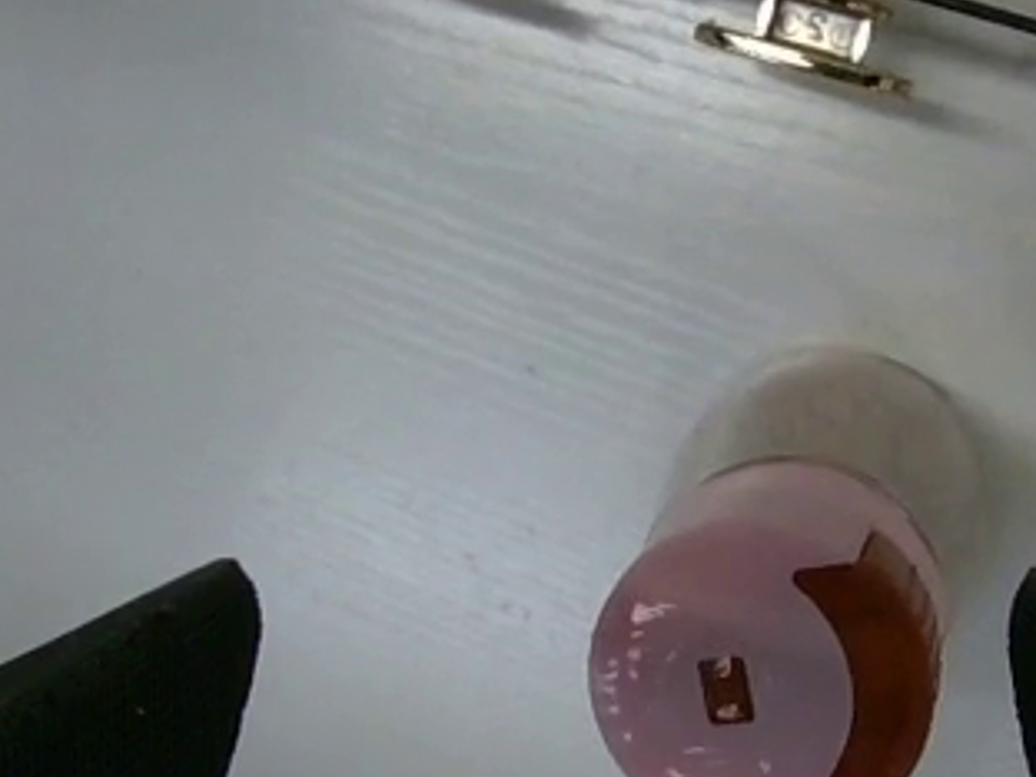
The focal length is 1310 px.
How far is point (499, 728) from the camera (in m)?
0.299
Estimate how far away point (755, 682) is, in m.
0.171
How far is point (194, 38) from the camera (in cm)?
28.3
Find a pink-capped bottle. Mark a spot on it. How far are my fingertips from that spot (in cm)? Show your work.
Where the fingertips would meet: at (629, 593), depth ≈ 14.9 cm
Pink-capped bottle: at (772, 635), depth ≈ 16.9 cm
Forward = object depth - fingertip depth = 16.9 - 14.9 = 2.0 cm
Right of the fingertips ≈ 1.8 cm
Down from the fingertips ≈ 0.8 cm
Straight-line distance = √(forward² + right² + down²) = √(2.0² + 1.8² + 0.8²) = 2.8 cm
